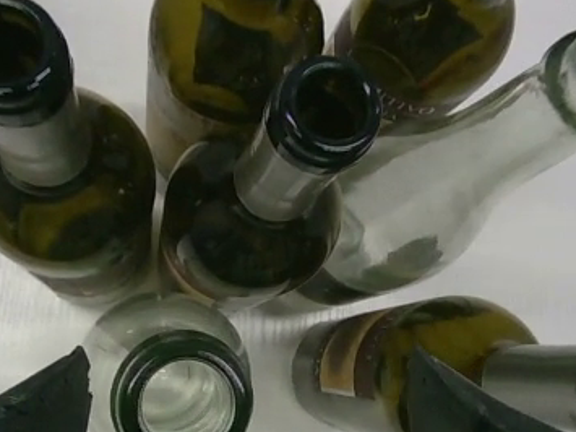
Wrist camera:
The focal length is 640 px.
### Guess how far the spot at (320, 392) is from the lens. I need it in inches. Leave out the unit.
14.2

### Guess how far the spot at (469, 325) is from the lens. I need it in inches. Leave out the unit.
9.9

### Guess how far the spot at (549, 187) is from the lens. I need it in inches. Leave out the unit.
20.2

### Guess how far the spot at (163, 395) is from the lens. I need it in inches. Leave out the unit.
5.2

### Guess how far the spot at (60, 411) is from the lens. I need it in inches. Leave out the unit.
4.9

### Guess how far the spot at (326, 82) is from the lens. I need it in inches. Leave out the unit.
6.5

